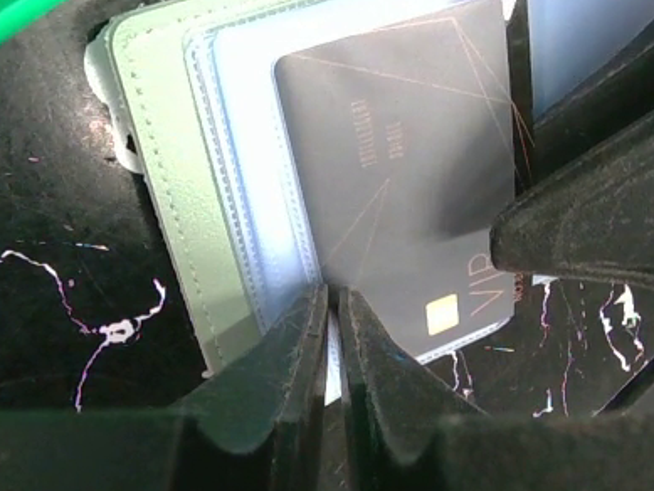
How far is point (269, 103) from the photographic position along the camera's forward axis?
0.13 meters

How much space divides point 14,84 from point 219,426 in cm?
7.2

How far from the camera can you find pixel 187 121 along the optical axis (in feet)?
0.40

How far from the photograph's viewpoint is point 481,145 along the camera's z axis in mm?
143

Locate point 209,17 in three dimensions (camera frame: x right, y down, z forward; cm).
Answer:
(-2.1, -4.1, 11.8)

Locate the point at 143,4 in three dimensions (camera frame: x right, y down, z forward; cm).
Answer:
(-3.3, -4.3, 11.7)

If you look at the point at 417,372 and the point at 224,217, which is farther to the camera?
the point at 224,217

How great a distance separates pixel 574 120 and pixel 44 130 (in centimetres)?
11.0

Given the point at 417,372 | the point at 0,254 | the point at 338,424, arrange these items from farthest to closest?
1. the point at 338,424
2. the point at 0,254
3. the point at 417,372

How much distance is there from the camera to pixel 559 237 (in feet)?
0.43

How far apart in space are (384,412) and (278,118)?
2.69 inches

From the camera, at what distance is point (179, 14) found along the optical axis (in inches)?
4.55

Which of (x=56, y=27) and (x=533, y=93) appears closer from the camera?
(x=56, y=27)

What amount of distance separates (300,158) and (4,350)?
0.07 metres

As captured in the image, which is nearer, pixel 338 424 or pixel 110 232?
pixel 110 232

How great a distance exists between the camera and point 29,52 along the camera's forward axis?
0.11 m

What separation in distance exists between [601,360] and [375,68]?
0.17 meters

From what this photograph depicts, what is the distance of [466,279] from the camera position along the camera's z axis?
0.526ft

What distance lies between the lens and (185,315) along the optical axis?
0.14 metres

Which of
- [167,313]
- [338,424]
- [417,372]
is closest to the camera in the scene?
[417,372]

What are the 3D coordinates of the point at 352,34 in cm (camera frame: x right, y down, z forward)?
(0.5, -4.0, 12.3)

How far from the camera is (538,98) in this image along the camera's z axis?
149 mm
